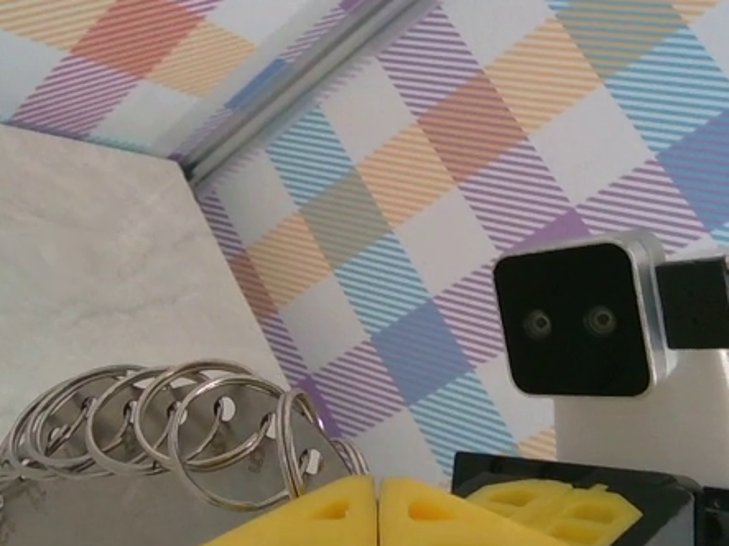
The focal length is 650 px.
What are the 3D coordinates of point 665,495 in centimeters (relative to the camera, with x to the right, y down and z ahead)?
(6.6, 4.9, 14.0)

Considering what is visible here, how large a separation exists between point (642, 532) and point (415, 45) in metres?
0.661

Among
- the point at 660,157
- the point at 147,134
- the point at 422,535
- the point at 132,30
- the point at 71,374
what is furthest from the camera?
the point at 147,134

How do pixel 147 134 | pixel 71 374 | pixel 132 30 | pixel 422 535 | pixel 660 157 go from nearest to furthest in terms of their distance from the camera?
1. pixel 422 535
2. pixel 71 374
3. pixel 132 30
4. pixel 660 157
5. pixel 147 134

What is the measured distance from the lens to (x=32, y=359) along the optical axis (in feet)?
1.479

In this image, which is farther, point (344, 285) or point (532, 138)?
point (344, 285)

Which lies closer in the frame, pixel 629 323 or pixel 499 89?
pixel 629 323

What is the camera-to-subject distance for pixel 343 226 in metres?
0.750

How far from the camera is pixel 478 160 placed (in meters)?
0.684

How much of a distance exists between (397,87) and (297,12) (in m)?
0.135

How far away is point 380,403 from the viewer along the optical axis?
731 millimetres

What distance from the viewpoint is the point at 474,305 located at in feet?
2.253

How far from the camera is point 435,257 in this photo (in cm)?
70.5

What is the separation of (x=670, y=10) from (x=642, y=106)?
0.092 metres

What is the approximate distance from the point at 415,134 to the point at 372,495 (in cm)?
65.7

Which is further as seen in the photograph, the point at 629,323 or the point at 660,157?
the point at 660,157

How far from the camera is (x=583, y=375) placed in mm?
173

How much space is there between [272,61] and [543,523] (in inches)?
26.14

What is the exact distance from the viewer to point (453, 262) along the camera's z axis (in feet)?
2.285

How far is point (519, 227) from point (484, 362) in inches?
5.75

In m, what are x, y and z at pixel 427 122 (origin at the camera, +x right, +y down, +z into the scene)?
(0.069, -0.165, 0.707)

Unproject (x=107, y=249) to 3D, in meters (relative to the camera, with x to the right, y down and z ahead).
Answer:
(-0.228, -0.021, 0.576)

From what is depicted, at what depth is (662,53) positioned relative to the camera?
0.606 m
